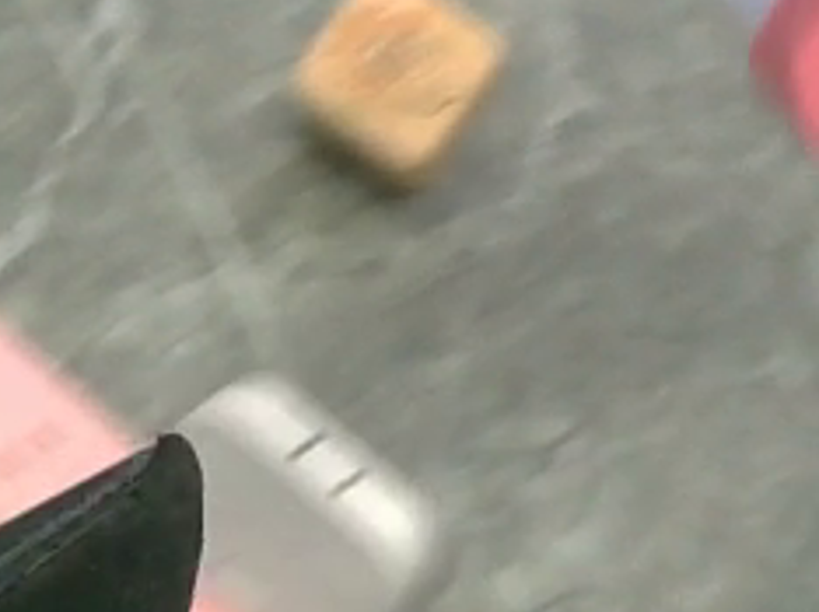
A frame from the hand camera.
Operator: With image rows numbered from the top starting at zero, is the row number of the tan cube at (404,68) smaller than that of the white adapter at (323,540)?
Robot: Yes.
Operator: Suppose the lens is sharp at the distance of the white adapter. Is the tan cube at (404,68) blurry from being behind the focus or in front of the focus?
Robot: Behind the focus.
